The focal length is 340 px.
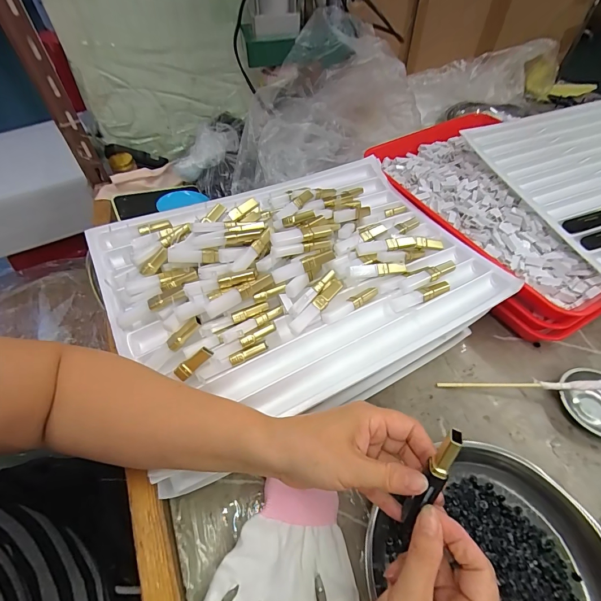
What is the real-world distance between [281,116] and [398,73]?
0.662 feet

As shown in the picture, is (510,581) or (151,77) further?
(151,77)

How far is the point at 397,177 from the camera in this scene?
55.2 cm

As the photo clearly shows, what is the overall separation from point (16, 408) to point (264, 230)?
26.7cm

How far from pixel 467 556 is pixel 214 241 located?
34.4 centimetres

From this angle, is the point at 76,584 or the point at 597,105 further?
the point at 597,105

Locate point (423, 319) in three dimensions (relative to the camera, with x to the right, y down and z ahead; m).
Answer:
(0.134, 0.021, 0.366)

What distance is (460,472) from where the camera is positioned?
13.28 inches

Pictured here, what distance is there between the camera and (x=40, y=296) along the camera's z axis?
30.37 inches

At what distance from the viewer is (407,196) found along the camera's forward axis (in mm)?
514

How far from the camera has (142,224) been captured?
0.425 metres

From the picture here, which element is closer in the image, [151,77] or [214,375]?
[214,375]

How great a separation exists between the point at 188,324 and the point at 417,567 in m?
0.271

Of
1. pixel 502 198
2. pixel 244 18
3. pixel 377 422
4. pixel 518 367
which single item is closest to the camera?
pixel 377 422

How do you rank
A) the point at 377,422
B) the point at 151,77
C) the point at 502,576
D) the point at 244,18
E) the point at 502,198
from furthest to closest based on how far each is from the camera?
the point at 151,77 → the point at 244,18 → the point at 502,198 → the point at 502,576 → the point at 377,422

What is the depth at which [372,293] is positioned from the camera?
0.385 m

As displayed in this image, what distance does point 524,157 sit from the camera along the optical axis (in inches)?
20.69

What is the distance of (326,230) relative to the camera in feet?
1.332

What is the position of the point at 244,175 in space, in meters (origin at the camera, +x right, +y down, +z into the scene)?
(-0.096, -0.216, 0.581)

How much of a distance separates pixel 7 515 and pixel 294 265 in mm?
378

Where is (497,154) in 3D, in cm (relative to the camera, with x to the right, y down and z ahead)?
(31.2, -23.1, 53.4)

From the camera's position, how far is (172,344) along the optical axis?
33.6 centimetres

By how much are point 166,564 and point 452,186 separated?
58.0 centimetres
